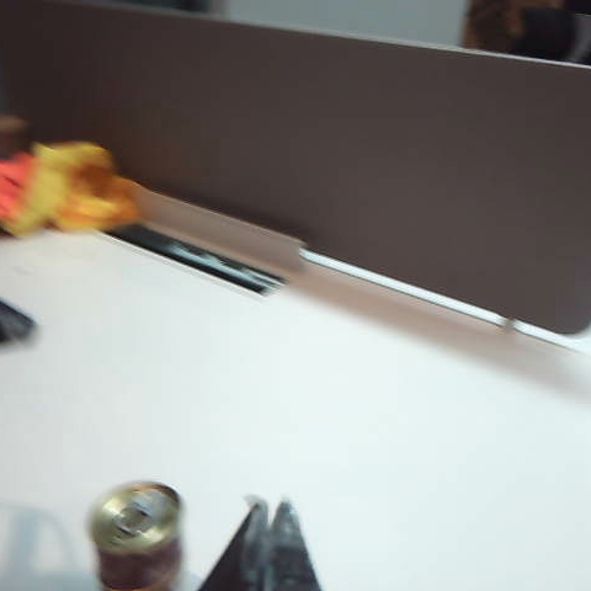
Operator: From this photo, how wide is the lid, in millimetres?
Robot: Roughly 51 mm.
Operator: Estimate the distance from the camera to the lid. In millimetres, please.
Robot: Roughly 338 mm.
